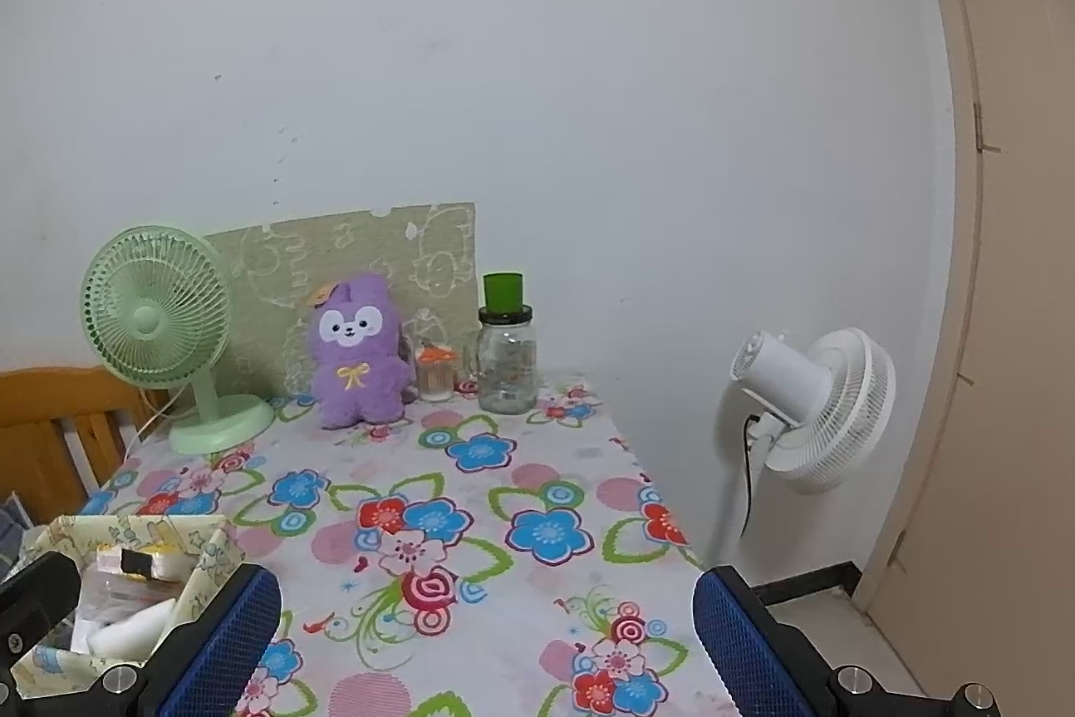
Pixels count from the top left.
> The purple plush toy located at (362, 375) — how wide is it in reality, in meters?
0.121
> Depth reading at the purple plush toy located at (362, 375), in meters?
0.669
> how far is the green desk fan located at (154, 300) from the purple plush toy located at (362, 375) in real life
Give it in meters.
0.294
